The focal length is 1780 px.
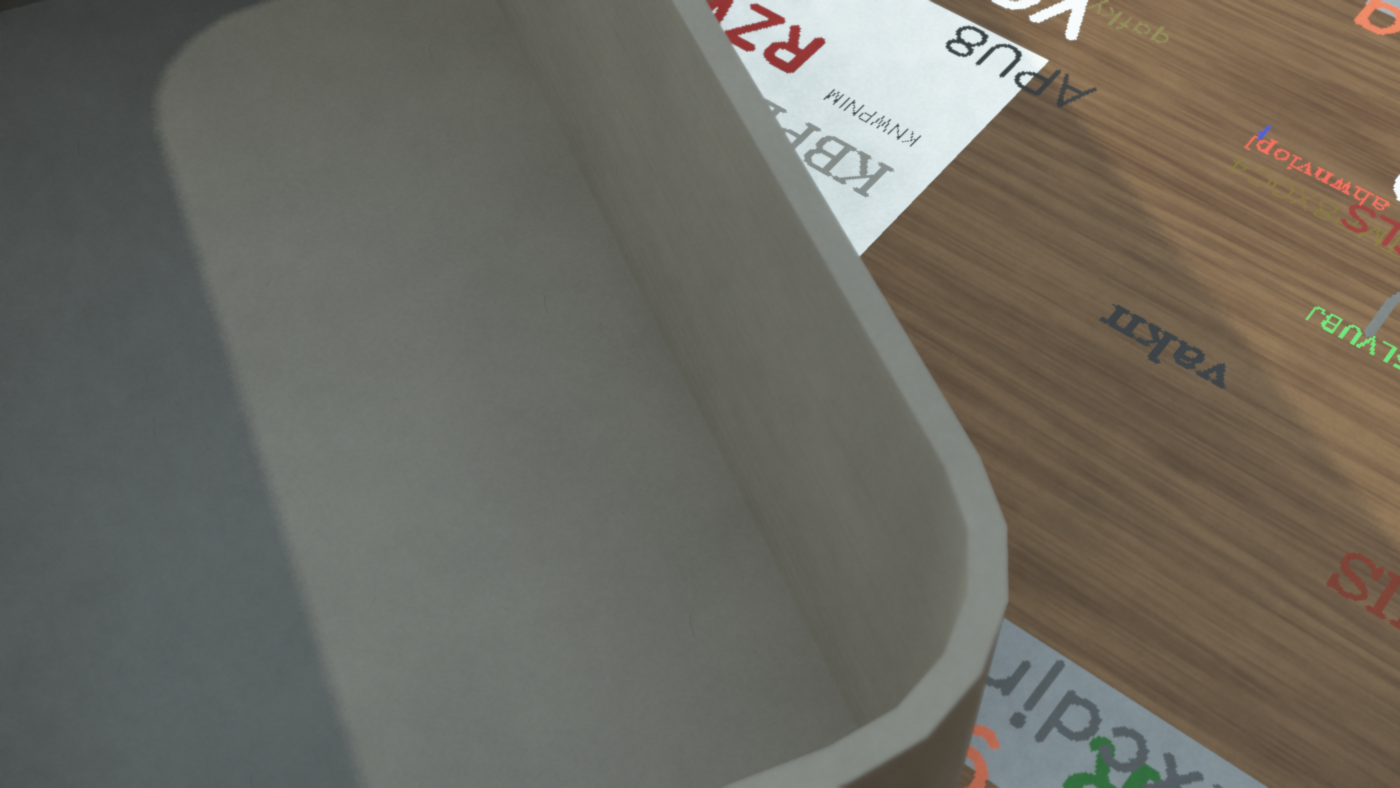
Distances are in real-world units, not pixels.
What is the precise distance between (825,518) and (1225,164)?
0.142m

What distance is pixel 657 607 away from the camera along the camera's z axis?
0.290 m

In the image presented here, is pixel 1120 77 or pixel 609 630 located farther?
pixel 1120 77

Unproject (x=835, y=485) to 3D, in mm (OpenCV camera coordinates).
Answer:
(19, 13, 247)

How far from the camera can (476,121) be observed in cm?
35.6

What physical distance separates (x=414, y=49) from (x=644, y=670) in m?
0.151

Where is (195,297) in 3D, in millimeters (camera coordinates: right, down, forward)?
(-93, -18, 329)

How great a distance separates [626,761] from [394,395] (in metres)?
0.082

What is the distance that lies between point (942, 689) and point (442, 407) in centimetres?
15.0

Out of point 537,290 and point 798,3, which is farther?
point 798,3

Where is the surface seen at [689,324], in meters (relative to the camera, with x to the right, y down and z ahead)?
(-0.002, -0.012, 0.300)

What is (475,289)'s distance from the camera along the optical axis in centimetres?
33.0

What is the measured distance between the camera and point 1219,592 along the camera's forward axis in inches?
11.60

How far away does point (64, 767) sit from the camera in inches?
10.80

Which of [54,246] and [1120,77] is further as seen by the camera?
[1120,77]

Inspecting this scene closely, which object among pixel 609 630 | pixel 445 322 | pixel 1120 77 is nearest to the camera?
pixel 609 630

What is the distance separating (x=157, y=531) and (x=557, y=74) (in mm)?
113

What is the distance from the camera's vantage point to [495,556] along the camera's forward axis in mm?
296

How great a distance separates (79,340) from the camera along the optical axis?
32.4 cm

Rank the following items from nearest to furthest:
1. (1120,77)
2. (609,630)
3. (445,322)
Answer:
1. (609,630)
2. (445,322)
3. (1120,77)

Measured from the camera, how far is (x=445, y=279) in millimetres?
332

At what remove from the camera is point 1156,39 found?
1.223 ft
